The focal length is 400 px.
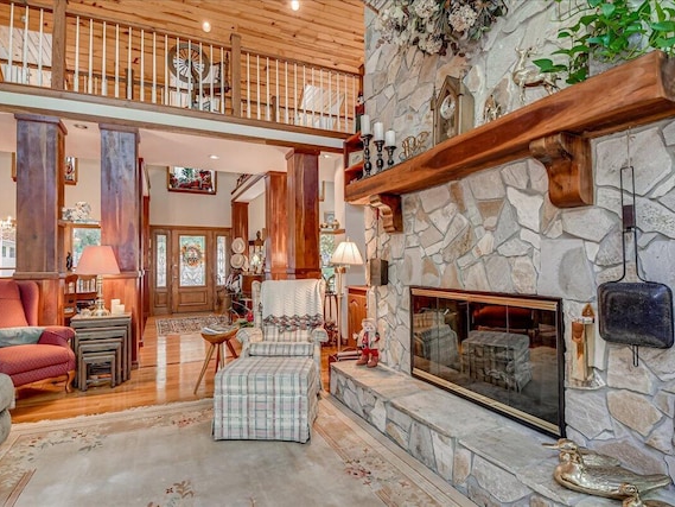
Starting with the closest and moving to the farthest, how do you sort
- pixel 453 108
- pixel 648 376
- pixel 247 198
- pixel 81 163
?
pixel 648 376 → pixel 453 108 → pixel 81 163 → pixel 247 198

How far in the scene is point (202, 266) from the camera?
9.83 m

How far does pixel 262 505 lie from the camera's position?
77.0 inches

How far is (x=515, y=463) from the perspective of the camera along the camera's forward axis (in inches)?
69.9

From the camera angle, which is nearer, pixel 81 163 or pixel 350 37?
pixel 350 37

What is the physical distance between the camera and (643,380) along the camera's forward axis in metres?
1.66

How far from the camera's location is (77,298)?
6.34m

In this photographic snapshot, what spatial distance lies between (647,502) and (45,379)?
4128 millimetres

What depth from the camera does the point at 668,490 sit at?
157 centimetres

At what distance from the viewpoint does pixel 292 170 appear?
558 cm

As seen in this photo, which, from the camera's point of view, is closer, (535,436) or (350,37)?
(535,436)

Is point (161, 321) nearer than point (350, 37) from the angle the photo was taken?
No

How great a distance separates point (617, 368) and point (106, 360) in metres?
4.07

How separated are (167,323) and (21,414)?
15.6 feet

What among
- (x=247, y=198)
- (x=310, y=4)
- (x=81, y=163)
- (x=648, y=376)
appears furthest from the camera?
(x=247, y=198)

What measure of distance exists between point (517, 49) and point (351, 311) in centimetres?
357

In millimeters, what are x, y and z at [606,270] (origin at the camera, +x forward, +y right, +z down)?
(1786, 1198, 74)

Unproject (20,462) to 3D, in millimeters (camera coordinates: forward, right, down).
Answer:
(2374, -1904, 1255)

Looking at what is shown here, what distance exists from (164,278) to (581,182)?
9340 mm

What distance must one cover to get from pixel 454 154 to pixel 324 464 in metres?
1.95

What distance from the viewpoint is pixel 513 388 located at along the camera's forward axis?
2294mm

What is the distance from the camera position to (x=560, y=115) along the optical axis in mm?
1686

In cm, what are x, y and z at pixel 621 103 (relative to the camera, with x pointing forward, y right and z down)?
(148, 104, -55)
